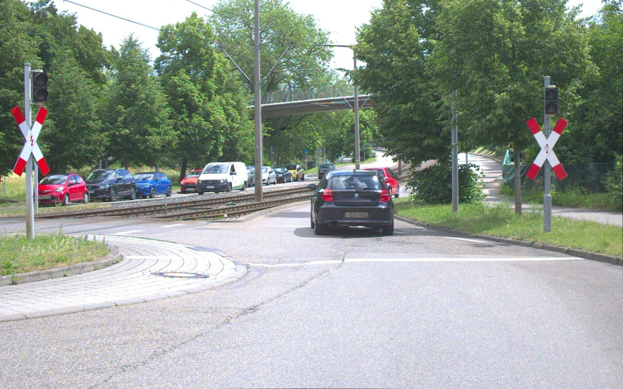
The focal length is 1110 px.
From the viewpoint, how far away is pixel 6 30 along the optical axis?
161 ft

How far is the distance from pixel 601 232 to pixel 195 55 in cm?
5941

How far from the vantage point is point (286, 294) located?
13478 millimetres

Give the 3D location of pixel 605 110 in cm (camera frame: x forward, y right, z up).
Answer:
(3885, 1036, 279)

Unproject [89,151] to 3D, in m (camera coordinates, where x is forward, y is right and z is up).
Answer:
(60.50, -11.97, 2.09)

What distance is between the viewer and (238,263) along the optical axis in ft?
58.1

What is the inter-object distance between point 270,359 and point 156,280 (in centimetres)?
587

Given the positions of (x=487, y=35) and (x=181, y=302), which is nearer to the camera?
(x=181, y=302)

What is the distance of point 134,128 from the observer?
67.7m

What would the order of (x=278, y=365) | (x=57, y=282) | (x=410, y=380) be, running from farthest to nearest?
(x=57, y=282) > (x=278, y=365) > (x=410, y=380)

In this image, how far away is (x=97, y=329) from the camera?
10372 millimetres

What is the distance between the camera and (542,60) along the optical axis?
25.9 m

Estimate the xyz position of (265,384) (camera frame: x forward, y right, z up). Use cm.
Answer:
(803, -32, -139)

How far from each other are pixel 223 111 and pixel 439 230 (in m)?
54.0

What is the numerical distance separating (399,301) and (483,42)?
13701 millimetres

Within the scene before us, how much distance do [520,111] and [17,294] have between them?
15.5 meters

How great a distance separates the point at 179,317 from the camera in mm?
11319

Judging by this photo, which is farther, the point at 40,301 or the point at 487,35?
the point at 487,35

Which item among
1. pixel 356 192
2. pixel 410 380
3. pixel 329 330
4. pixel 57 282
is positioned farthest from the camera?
pixel 356 192

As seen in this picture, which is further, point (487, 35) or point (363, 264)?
point (487, 35)

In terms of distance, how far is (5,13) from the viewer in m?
49.4

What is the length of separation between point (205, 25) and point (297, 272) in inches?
2475

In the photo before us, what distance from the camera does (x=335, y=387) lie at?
25.9ft
